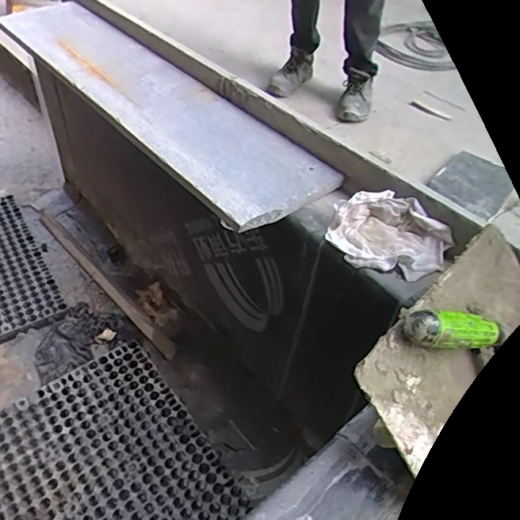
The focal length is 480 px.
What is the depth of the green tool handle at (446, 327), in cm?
41.8
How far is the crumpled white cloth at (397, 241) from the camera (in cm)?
64.5
